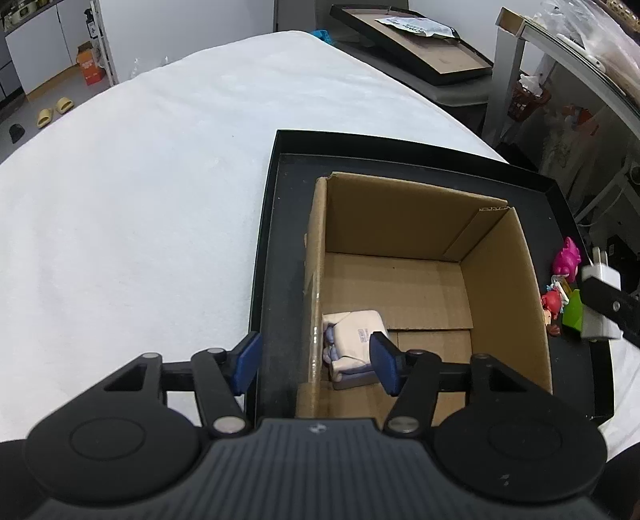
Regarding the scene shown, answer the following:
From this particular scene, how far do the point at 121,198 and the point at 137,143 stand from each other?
4.10 inches

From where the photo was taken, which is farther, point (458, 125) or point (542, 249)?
point (458, 125)

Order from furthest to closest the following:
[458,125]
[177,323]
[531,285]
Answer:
1. [458,125]
2. [177,323]
3. [531,285]

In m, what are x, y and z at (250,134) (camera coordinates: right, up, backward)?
(-0.084, 0.168, -0.346)

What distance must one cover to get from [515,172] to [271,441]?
0.424 meters

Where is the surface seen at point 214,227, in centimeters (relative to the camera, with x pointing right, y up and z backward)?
(-9.8, 3.8, -27.4)

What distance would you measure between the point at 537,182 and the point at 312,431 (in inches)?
17.86

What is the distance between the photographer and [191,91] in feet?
1.299

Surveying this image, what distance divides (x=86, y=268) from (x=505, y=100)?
0.718 m

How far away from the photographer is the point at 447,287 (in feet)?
0.828

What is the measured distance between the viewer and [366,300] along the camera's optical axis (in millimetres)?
242

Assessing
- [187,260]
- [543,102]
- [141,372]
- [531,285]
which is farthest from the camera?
[543,102]

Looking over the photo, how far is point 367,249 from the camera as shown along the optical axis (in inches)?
9.97

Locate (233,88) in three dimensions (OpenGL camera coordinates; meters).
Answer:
(-0.133, 0.287, -0.403)

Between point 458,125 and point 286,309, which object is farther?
point 458,125

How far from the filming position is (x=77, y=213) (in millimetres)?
269

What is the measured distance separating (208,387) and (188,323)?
17.0cm

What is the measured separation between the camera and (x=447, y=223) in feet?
0.703

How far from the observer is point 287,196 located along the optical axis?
296 mm

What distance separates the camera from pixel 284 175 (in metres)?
0.309

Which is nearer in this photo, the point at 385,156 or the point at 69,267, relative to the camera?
the point at 69,267

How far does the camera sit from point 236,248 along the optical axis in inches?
10.42

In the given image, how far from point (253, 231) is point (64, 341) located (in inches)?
8.69
